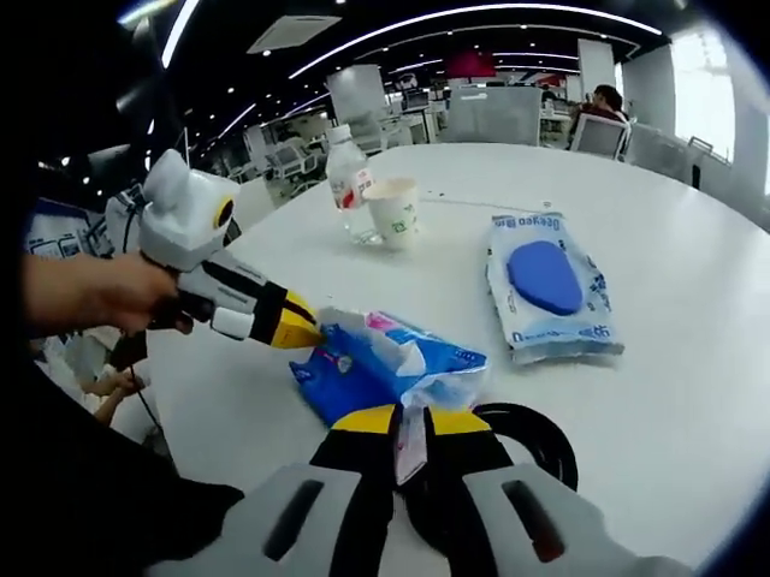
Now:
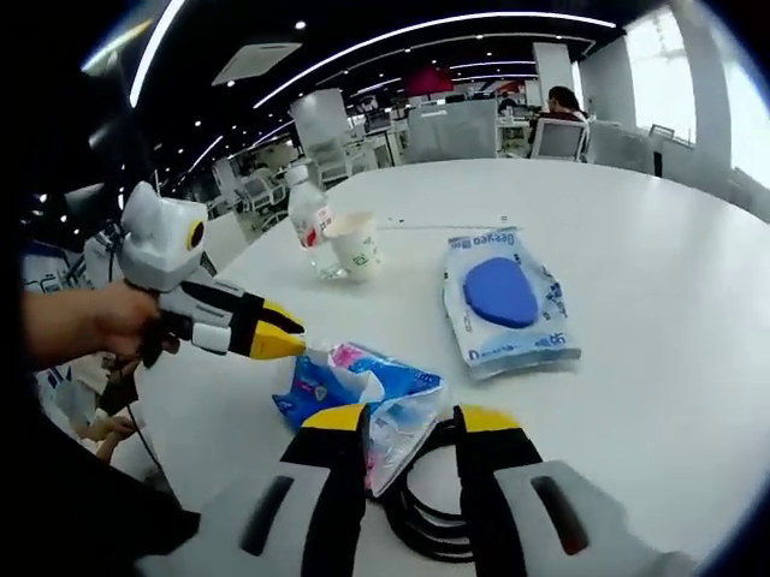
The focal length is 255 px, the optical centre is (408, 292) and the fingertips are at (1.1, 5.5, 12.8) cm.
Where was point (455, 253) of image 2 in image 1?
[499, 230]
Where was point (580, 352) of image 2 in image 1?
[623, 348]
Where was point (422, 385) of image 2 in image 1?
[464, 363]
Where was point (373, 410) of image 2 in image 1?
[411, 385]
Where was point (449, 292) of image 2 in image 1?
[492, 269]
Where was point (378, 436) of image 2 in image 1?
[413, 416]
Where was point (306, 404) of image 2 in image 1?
[326, 375]
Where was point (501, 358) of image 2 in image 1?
[545, 343]
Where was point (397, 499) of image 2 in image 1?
[419, 490]
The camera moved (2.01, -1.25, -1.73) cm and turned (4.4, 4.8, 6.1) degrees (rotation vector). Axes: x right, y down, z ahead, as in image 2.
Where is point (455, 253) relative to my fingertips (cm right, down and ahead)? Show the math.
Match in image 1: (499, 230)
Lens distortion: too large to triangulate
Depth by eye ≈ 34.5 cm
Right of the camera ≈ 6.5 cm
Down from the camera ≈ -5.5 cm
Offset = (right, down, depth) - fingertips = (6.5, -5.5, 34.5) - (1.1, 5.5, 12.8) = (5.4, -11.0, 21.7) cm
If I closed now, would that point be between the fingertips? no
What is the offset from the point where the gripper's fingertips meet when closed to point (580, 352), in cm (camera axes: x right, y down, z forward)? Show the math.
Match in image 1: (623, 348)
Lens distortion: too large to triangulate
Depth by eye ≈ 18.2 cm
Right of the camera ≈ 15.1 cm
Down from the camera ≈ 5.3 cm
Offset = (right, down, depth) - fingertips = (15.1, 5.3, 18.2) - (1.1, 5.5, 12.8) = (14.0, -0.2, 5.4) cm
If I closed now, would that point be between the fingertips? no
